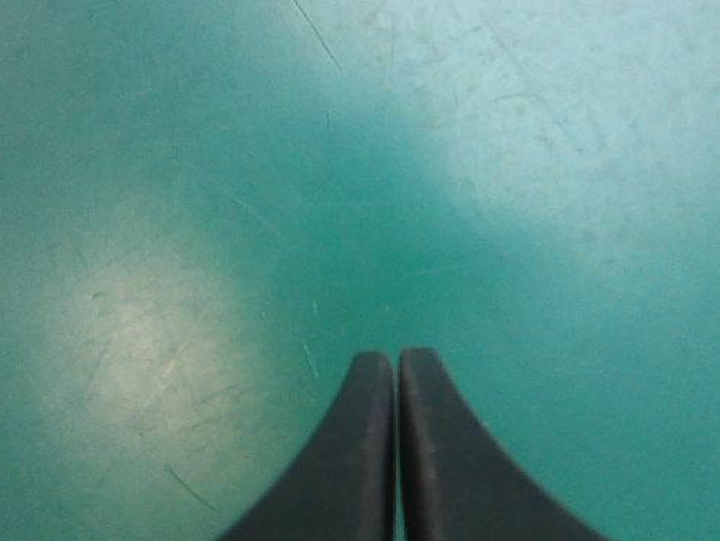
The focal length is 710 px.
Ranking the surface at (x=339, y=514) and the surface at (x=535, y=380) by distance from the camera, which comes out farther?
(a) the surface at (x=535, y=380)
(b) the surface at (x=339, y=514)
a
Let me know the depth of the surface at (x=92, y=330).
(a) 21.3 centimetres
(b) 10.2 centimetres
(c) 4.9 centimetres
a
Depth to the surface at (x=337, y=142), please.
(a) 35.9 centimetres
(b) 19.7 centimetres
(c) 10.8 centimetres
b
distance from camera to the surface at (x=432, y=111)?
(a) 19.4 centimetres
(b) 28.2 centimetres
a
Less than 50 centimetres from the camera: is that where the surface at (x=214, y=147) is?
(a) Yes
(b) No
a
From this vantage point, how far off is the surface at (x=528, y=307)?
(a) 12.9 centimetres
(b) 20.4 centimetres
b
